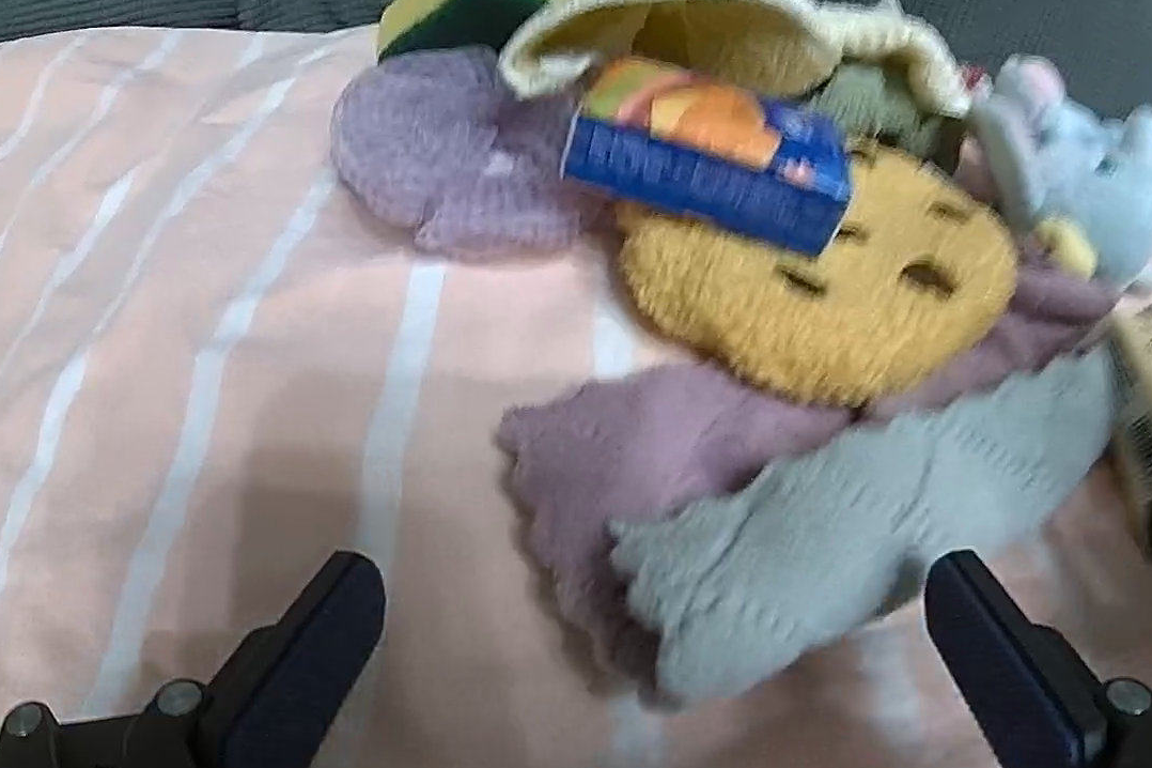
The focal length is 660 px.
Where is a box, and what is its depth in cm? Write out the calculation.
Location: (664, 137)
Endpoints: (578, 110), (850, 195)
Size in pixels = sqrt((850 - 578)^2 + (195 - 110)^2) = 285 px
Physical size ≈ 7.0 cm
Distance = focal length * physical size / size in pixels = 660 * 7.0 / 285 = 16.2 cm
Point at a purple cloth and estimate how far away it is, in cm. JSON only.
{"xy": [433, 142], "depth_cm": 16.9}
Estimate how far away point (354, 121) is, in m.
0.169
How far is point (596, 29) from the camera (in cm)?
17.1
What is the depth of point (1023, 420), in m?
0.143
